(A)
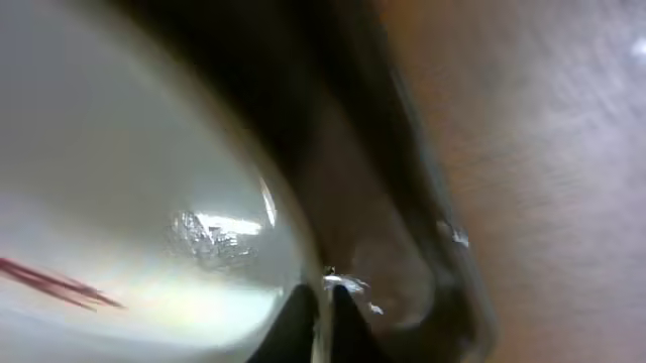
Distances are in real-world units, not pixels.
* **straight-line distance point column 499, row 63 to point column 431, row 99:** 0.5 in.
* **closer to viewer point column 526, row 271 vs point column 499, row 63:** Point column 499, row 63.
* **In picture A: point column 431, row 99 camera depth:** 2.4 in.
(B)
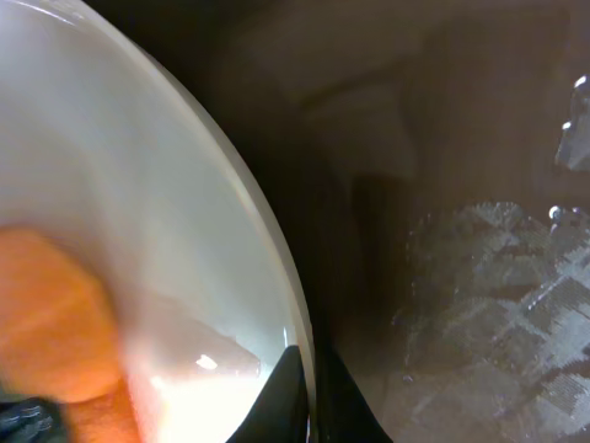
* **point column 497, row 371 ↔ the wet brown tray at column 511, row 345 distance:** 0.3 in.
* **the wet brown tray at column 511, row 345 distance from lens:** 3.2 in.
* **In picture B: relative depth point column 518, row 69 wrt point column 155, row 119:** -1.1 in.
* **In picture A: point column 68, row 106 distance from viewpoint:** 2.8 in.
